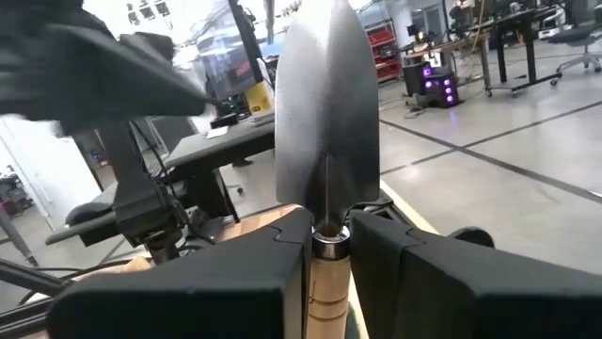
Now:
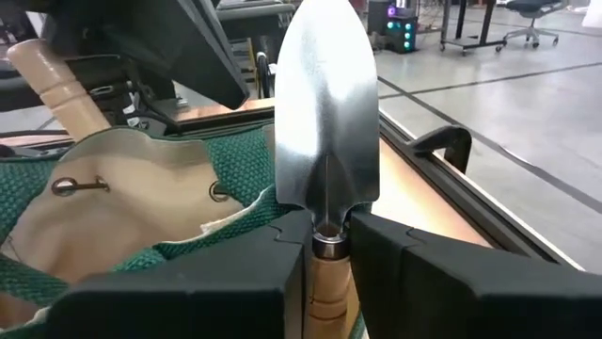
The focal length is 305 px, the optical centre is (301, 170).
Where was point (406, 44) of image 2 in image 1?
[449, 98]
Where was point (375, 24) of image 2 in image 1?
[413, 85]
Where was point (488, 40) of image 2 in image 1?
[539, 76]
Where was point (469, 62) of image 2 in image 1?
[524, 102]
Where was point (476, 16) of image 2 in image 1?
[519, 55]
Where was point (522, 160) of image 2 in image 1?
out of view
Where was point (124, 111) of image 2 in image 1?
[176, 245]
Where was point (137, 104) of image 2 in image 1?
[187, 236]
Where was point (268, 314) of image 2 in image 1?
on the gripper
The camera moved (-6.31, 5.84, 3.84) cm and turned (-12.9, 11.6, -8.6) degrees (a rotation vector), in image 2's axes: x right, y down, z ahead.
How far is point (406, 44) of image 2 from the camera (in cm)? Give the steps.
Same point in image 1: (449, 98)
Lens distortion: small
Corrected for the turn = (449, 98) rotated by (12.9, -11.6, 8.6) degrees = (400, 48)
Shift in x = 400 - 406 = -6 px, too small to triangulate
Depth ≈ 434.9 cm
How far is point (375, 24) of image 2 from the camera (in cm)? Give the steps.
Same point in image 1: (413, 85)
Lens distortion: small
Corrected for the turn = (413, 85) rotated by (12.9, -11.6, 8.6) degrees = (370, 27)
Shift in x = 370 - 375 = -5 px, too small to triangulate
Depth ≈ 467.5 cm
